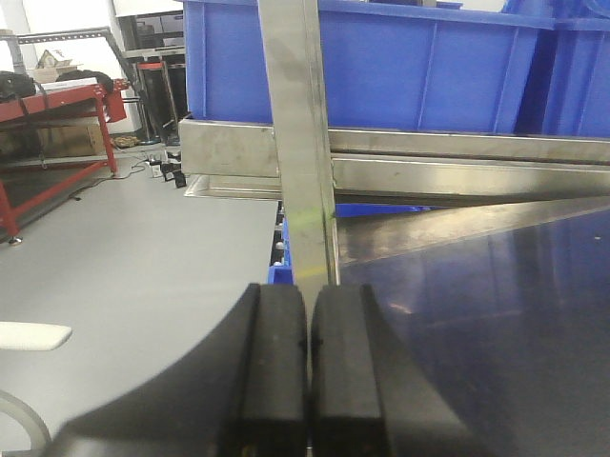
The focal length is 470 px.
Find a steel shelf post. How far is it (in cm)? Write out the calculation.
Location: (297, 143)
Endpoints: (278, 159), (329, 154)
Apparent size = sqrt((329 - 278)^2 + (159 - 154)^2) = 51 px
Physical size ≈ 6.1 cm
Distance from the camera = focal length * physical size / apparent size = 470 * 6.1 / 51 = 56.2 cm
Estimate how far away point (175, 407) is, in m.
0.067
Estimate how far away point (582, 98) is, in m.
0.626
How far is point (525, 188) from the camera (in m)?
0.590
